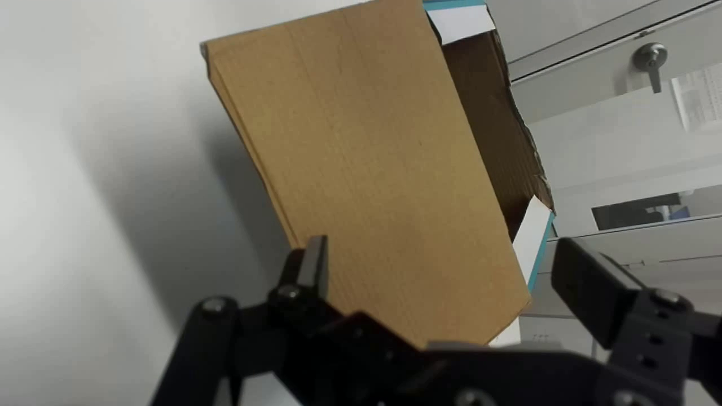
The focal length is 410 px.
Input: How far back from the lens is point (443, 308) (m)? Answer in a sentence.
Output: The range from the camera to point (443, 308) is 0.254 meters.
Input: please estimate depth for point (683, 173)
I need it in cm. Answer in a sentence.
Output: Looking through the camera, point (683, 173) is about 301.7 centimeters away.
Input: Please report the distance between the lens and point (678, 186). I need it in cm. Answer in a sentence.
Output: Relative to the camera, point (678, 186) sits at a depth of 306.8 centimeters.
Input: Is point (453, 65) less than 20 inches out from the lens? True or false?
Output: True.
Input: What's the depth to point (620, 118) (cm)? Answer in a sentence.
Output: Point (620, 118) is at a depth of 304.3 centimeters.
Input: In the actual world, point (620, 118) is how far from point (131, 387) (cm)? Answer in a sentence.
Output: Measured in 3D, the distance from point (620, 118) to point (131, 387) is 354.5 centimeters.
